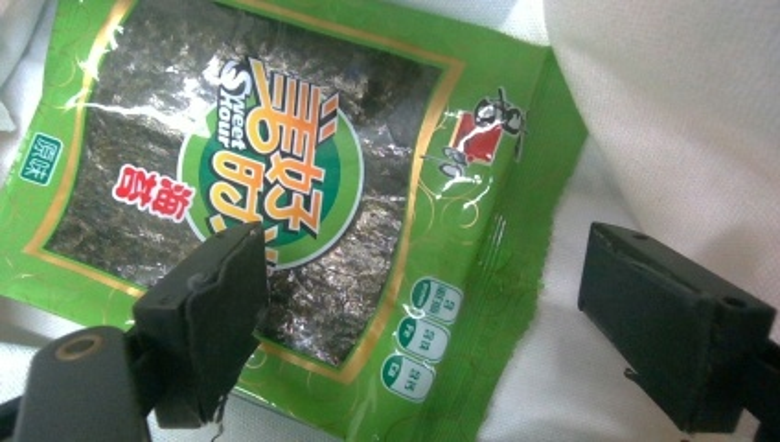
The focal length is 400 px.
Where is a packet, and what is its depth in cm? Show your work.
Pixel: (359, 124)
Endpoints: (35, 118), (540, 272)
Size in pixels = sqrt((540 - 35)**2 + (272 - 118)**2) = 528 px
Real size ~ 14.4 cm
Distance from the camera = focal length * real size / size in pixels = 400 * 14.4 / 528 = 10.9 cm
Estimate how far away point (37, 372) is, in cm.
5.2
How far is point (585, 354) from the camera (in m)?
0.114
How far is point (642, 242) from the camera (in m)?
0.081
